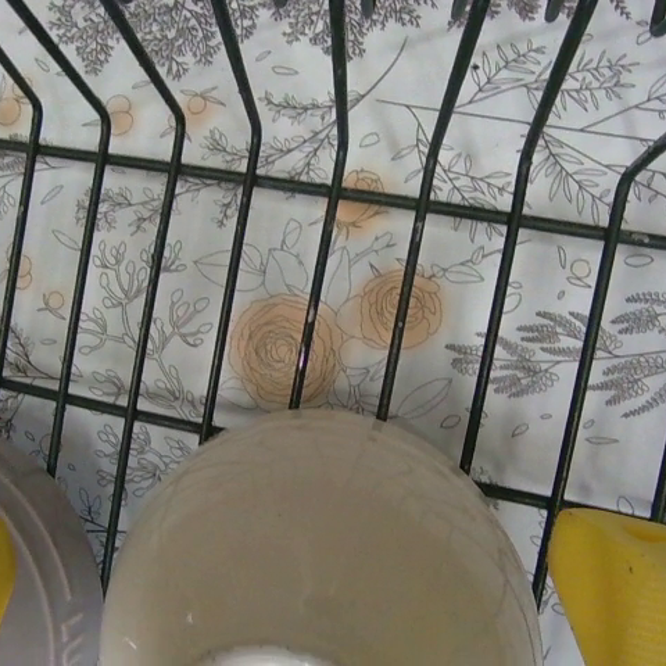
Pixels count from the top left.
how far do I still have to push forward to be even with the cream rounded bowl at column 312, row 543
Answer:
Still 5 millimeters.
